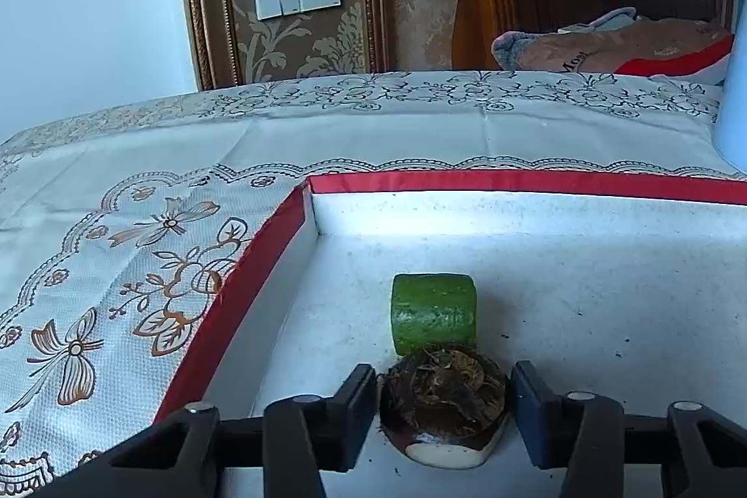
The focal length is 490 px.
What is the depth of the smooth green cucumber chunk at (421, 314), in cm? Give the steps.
Actual size ≈ 3.0 cm
Edge pixels: (390, 314), (476, 314)
Size in the image = 476 - 390 = 86 px
Depth = focal length * actual size / size in the image = 490 * 3.0 / 86 = 17.1 cm
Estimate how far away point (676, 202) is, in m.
0.241
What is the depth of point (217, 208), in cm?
29.3
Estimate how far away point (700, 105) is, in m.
0.465
